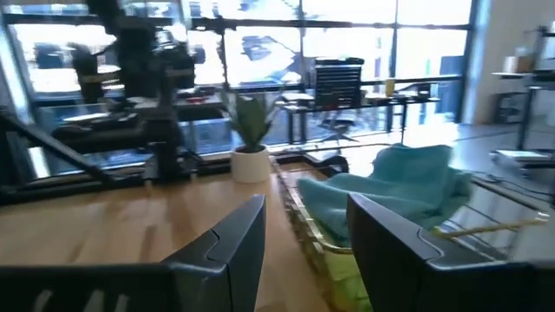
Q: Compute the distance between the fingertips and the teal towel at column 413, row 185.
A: 12.0 inches.
